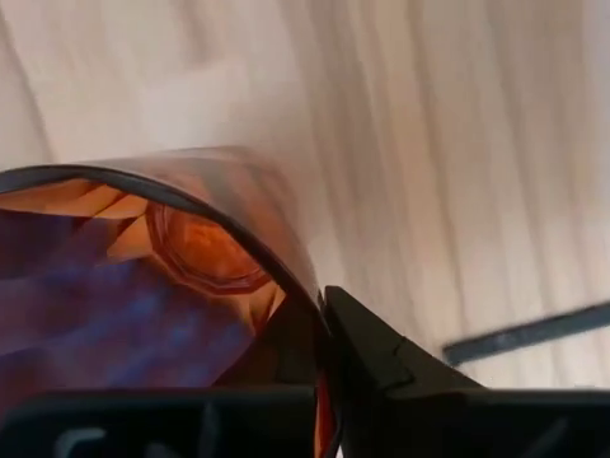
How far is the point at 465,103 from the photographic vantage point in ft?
0.59

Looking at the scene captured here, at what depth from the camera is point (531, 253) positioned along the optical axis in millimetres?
194

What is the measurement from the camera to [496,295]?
198mm

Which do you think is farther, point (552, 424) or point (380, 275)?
point (380, 275)

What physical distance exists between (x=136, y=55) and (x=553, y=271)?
0.21 m

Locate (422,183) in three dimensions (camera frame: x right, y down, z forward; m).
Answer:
(0.052, -0.020, 0.185)

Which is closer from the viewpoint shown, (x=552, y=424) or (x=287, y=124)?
(x=552, y=424)

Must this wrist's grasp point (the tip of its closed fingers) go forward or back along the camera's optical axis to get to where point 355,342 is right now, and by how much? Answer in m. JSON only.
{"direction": "back", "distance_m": 0.036}

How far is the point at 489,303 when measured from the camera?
0.20 metres

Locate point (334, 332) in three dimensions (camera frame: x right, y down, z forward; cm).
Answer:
(0.6, 2.1, 8.5)

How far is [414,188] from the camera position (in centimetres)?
18.6

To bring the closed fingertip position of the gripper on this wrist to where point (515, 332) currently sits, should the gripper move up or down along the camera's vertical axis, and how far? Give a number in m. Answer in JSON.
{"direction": "down", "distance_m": 0.031}

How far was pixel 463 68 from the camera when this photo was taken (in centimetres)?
17.6

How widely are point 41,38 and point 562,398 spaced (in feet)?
0.68

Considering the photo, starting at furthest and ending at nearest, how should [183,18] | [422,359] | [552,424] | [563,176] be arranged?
[563,176], [183,18], [422,359], [552,424]

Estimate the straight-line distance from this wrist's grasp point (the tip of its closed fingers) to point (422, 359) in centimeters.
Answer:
4.5

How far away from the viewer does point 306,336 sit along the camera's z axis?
0.247 ft

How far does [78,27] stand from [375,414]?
0.604 feet

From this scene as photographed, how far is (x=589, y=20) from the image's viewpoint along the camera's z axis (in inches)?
6.86

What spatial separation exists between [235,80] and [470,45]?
10.0 centimetres

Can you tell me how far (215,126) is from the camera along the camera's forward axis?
0.18 meters

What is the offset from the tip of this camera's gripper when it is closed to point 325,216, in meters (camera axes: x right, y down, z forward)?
(0.004, -0.024, 0.077)

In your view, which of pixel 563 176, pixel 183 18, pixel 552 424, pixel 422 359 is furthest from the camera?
pixel 563 176

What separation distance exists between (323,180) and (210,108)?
0.06 meters

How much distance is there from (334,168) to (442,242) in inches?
2.39

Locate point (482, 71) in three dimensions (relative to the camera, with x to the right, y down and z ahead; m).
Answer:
(0.075, -0.066, 0.176)
